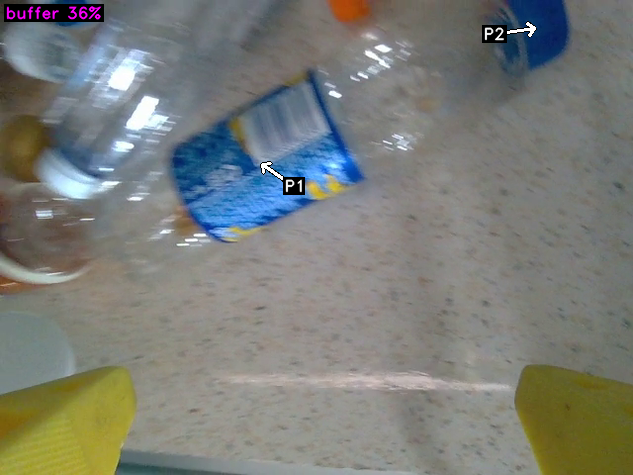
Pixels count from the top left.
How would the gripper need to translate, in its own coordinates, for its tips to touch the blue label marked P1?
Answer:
Left by 2.5 centimetres, up by 2.9 centimetres, forward by 9.2 centimetres.
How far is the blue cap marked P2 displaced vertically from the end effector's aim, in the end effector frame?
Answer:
Up by 8.0 centimetres.
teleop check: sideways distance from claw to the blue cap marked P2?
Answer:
Right by 8.2 centimetres.
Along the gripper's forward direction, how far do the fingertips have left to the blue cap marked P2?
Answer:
10.1 centimetres.
